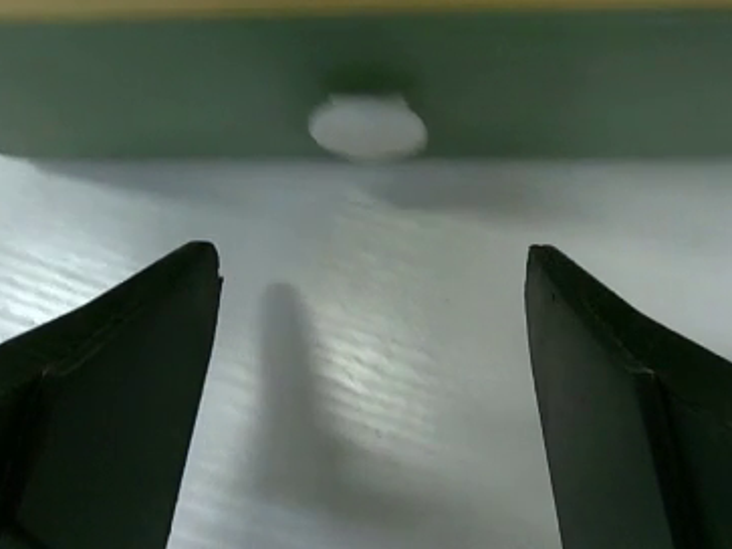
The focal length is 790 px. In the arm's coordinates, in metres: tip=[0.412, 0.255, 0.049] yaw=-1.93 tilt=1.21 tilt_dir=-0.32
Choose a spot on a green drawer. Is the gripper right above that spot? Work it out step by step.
Green drawer: pixel (634, 79)
Where the gripper would land: (388, 295)
Error right in the image ≈ 0.048 m
Error up in the image ≈ 0.028 m
Image right, in the arm's axes = (cos(yaw), sin(yaw)) = (cos(-1.93), sin(-1.93)) = (-0.352, -0.936)
Image up, in the arm's axes = (-sin(yaw), cos(yaw)) = (0.936, -0.352)
Move = error right · image right + error up · image up = 0.048 · (-0.352, -0.936) + 0.028 · (0.936, -0.352) = (0.009, -0.055) m
New position = tip + move = (0.412, 0.255) + (0.009, -0.055) = (0.421, 0.200) m
Length of the move = √(0.009² + (-0.055)²) = 0.056 m
Lined up (within 0.02 m)? 0.056 ≥ 0.02, so no
